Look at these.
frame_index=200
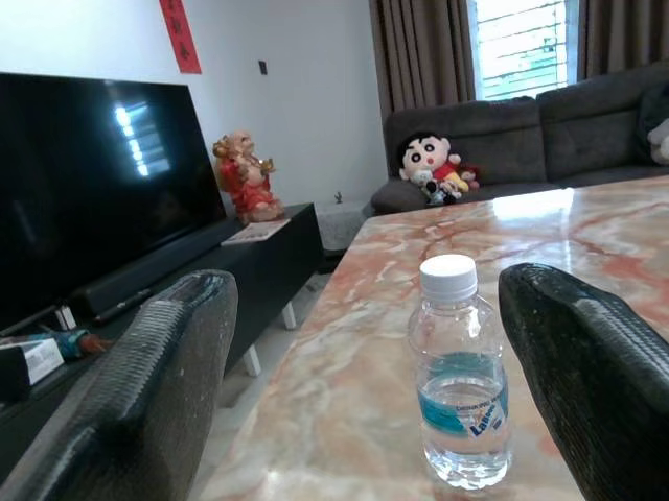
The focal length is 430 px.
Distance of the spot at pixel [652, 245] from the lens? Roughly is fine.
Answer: ~49 centimetres
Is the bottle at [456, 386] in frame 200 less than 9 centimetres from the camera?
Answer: no
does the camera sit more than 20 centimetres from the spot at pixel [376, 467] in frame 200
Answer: yes
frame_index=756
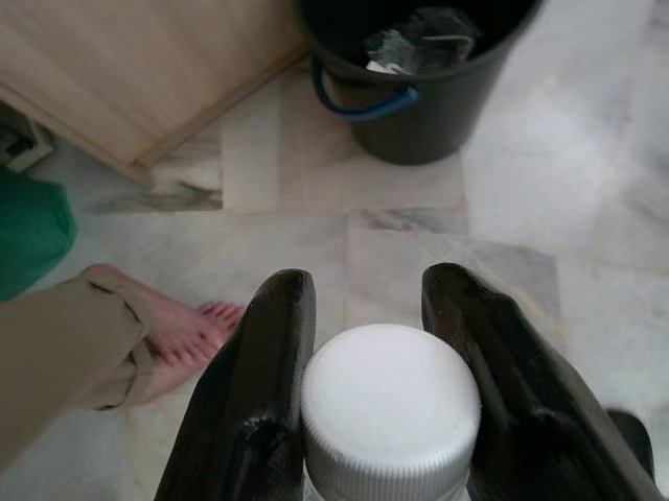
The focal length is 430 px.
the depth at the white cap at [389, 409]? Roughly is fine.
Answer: ~6 centimetres
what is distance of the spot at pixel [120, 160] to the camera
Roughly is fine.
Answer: ~78 centimetres
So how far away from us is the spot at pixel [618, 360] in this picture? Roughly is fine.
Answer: ~58 centimetres
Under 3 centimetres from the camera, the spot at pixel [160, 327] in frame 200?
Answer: no
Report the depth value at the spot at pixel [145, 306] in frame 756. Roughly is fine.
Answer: ~54 centimetres
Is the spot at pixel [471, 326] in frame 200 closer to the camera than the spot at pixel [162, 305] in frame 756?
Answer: yes
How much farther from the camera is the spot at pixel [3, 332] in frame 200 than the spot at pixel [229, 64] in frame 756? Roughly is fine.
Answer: 20 centimetres
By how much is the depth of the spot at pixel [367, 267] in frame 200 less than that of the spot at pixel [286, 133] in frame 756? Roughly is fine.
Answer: 18 centimetres
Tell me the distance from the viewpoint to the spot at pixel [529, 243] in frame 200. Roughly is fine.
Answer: ~58 centimetres
